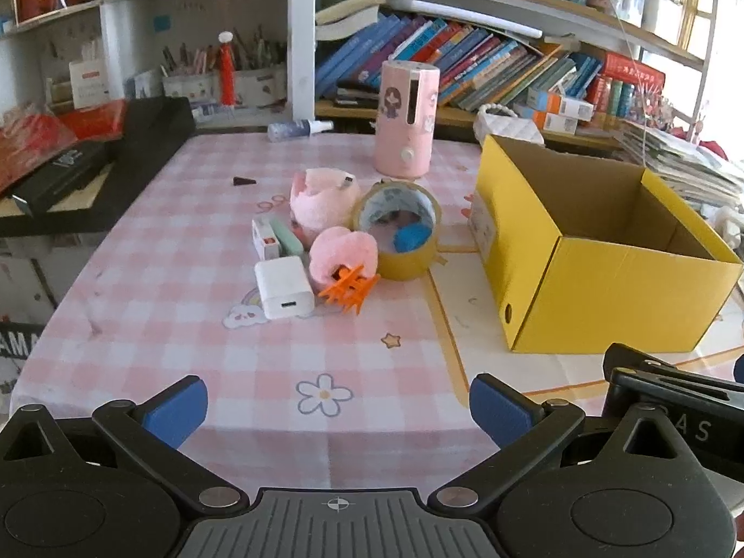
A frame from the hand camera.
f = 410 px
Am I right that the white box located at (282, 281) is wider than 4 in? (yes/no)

no

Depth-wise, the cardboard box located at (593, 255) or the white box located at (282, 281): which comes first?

cardboard box

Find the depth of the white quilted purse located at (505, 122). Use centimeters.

67.7

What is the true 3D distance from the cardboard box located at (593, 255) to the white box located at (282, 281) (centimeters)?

25.3

